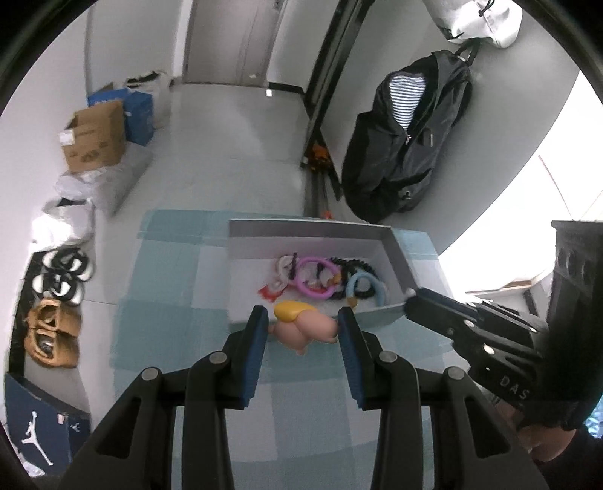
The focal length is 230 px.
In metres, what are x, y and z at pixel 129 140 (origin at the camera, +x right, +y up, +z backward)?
(-0.813, 0.551, -0.770)

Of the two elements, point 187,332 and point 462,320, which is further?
point 187,332

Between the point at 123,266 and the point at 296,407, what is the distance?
0.71m

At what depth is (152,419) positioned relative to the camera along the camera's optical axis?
0.144ft

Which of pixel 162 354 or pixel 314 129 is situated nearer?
pixel 162 354

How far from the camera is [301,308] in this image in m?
0.11

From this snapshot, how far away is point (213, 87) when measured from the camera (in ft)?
5.27

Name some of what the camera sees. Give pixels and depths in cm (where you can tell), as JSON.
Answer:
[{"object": "grey box", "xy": [312, 231], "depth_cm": 23.4}, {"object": "bracelets", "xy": [332, 281]}]

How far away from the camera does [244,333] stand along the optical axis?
0.09m

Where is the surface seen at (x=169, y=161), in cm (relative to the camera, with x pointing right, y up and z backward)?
(-62.8, 45.8, -91.0)

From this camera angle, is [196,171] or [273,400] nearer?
[273,400]

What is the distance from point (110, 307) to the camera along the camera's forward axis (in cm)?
50.5

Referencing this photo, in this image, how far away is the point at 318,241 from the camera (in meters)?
0.25

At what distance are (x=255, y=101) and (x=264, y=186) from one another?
1.15 m

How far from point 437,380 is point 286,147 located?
1317 millimetres

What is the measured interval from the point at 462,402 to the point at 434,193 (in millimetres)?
538

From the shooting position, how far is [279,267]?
0.24 m

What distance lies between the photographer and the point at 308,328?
0.346 feet
